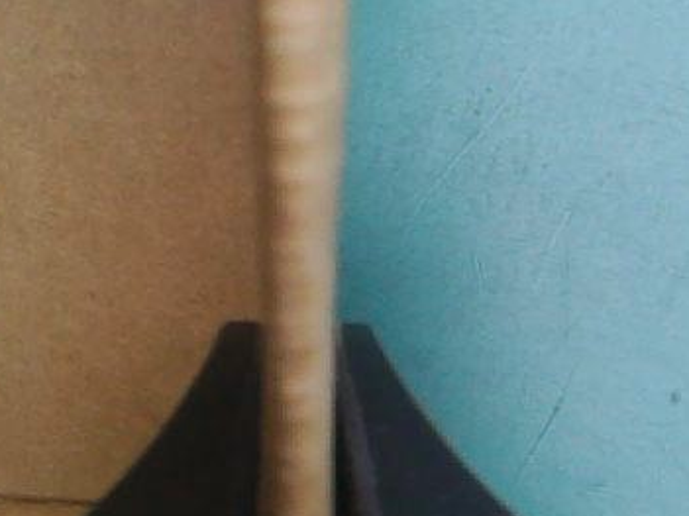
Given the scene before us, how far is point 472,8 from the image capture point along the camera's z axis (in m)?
0.372

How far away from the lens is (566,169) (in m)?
0.355

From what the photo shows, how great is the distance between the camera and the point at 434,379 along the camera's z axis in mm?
346

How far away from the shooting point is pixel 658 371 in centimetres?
33.7

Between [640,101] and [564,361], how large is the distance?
99 mm

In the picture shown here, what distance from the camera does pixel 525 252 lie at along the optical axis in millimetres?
351

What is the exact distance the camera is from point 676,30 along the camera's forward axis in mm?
359

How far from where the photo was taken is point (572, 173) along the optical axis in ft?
1.162

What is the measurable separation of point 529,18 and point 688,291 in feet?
0.376

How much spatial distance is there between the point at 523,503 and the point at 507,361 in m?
0.045

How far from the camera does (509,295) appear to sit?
34.8 centimetres

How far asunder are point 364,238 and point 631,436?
0.362 ft

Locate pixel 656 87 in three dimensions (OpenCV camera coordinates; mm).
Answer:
(113, -62, 356)

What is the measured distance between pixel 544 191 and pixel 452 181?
0.033 metres

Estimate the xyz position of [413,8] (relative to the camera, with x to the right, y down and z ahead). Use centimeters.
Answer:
(2.7, -9.8, 37.6)

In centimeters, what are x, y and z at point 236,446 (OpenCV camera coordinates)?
(-1.0, 1.7, 9.1)

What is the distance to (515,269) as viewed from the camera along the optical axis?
0.350 meters

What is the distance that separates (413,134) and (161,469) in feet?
0.954
